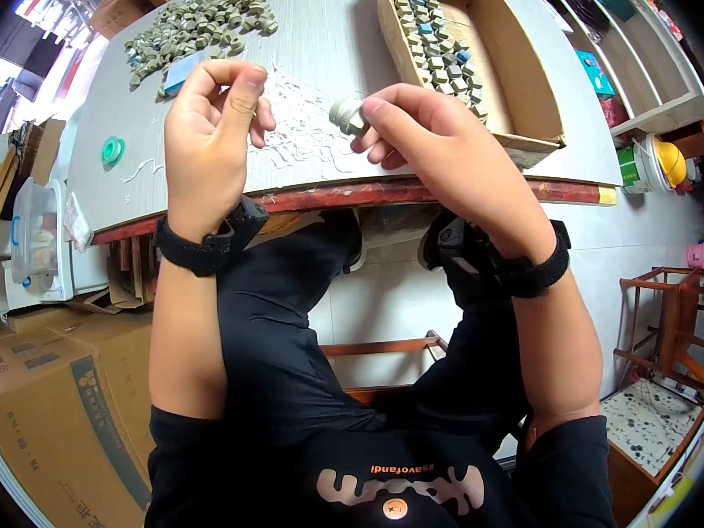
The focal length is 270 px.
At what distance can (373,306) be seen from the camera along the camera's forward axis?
0.97 metres

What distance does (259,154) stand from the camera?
325mm

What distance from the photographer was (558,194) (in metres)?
0.34

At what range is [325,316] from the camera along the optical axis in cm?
94.4

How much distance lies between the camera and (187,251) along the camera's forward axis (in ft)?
0.53

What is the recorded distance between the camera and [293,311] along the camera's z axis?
314mm

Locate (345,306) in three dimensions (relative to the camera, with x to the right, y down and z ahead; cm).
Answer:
(-2.3, 15.2, 96.7)

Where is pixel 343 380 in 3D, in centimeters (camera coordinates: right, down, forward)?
(-2.8, 43.1, 94.5)

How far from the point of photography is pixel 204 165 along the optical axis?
0.13 m

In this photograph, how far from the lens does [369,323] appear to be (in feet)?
3.19

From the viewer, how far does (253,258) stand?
1.017 ft

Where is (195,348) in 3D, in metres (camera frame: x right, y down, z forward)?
(-0.123, 0.067, 0.180)
